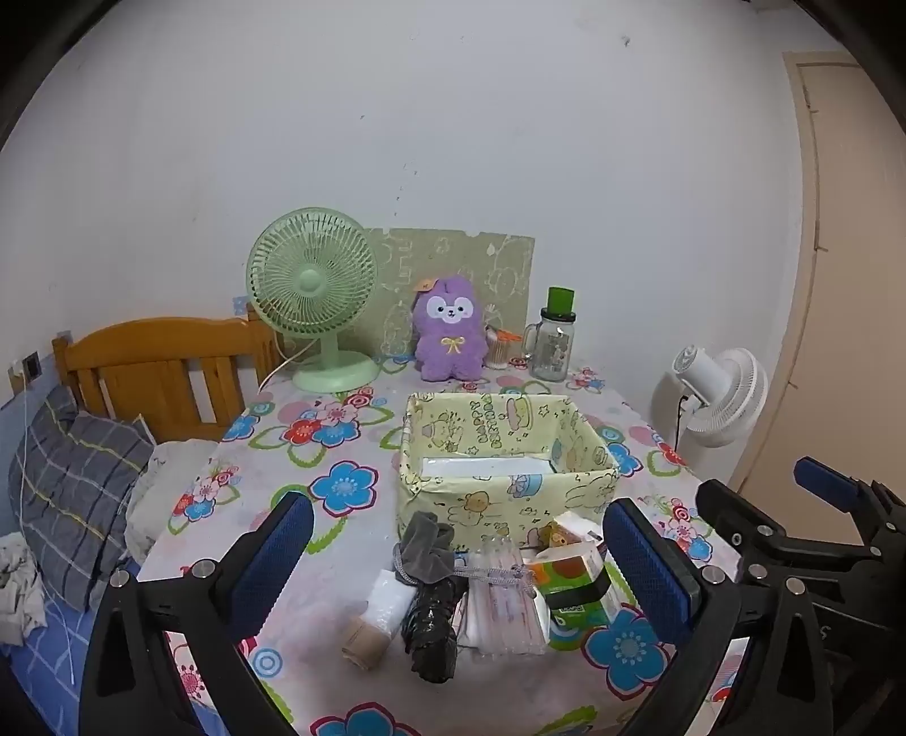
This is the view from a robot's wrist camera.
in the image, relative to the purple plush toy, is the white fan located at (728, 386) left or right?
right
In the photo, compared with the green desk fan located at (312, 266), is the white fan located at (728, 386) down or up?
down
For a robot that picked up the green desk fan located at (312, 266), which way would it carry it to reach the white fan located at (728, 386), left or right in the frame?
right
To get to the wooden headboard located at (168, 341), must the white fan located at (728, 386) move right or left in the picture?
left
Assess: is the purple plush toy too wide for a finger spread of 90 mm? True or false?
true
Destination is the green desk fan located at (312, 266). Moving the white fan located at (728, 386) there: closer to the camera or farther from the camera?
closer
